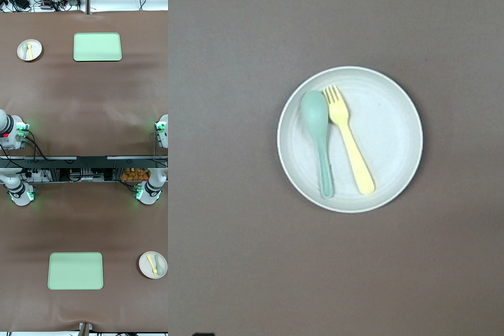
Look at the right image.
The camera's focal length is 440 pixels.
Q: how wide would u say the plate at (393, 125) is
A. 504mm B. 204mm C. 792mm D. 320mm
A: B
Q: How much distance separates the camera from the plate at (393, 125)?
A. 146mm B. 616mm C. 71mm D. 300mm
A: B
